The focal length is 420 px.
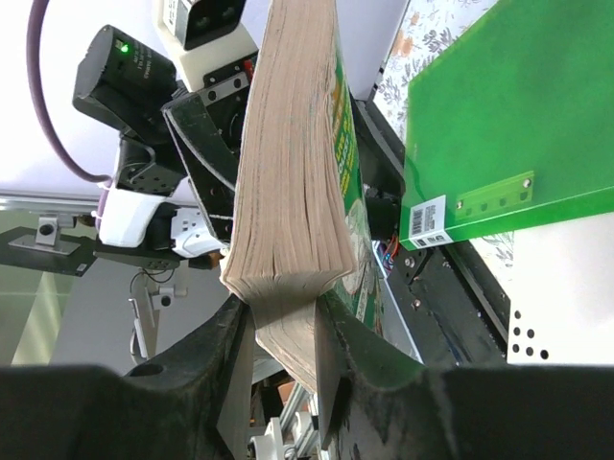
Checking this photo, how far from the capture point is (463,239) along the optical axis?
0.464 m

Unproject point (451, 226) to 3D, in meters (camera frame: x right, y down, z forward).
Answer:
(0.158, -0.004, 0.465)

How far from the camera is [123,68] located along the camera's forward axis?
0.923 ft

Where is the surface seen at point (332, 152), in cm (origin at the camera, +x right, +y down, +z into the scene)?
(0.8, -2.4, 12.8)

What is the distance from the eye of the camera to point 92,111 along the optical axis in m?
0.314

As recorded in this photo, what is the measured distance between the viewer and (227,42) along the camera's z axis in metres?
0.265

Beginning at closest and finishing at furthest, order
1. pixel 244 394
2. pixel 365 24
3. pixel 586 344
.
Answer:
pixel 244 394
pixel 586 344
pixel 365 24

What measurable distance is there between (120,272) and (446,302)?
244.7 centimetres

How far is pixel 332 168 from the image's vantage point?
0.412 feet

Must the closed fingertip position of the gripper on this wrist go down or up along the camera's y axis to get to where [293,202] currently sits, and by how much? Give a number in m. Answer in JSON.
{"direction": "up", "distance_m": 0.028}

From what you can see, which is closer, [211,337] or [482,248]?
[211,337]

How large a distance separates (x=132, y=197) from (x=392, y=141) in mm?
398

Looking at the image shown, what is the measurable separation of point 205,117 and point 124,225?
31.2 cm

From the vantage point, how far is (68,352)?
2234 millimetres

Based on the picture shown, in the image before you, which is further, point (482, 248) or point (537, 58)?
point (482, 248)

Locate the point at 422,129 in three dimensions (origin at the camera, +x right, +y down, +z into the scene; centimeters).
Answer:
(15.3, -13.3, 56.0)

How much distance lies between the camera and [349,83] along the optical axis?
798 mm

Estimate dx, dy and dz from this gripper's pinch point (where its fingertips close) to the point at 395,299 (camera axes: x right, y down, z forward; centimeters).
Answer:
(13.5, 8.0, 45.3)

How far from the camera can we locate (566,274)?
342 millimetres

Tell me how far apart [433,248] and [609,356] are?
0.246 m

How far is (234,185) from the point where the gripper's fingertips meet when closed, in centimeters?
11.1

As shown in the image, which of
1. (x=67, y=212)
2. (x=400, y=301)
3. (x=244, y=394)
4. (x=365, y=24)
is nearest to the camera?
(x=244, y=394)

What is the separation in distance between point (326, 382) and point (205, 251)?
521mm

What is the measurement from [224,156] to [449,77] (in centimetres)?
38.1

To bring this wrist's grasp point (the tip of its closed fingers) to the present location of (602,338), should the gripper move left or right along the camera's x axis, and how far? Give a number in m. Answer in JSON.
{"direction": "right", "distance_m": 0.221}

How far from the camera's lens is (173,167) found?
1.213 feet

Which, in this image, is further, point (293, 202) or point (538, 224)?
point (538, 224)
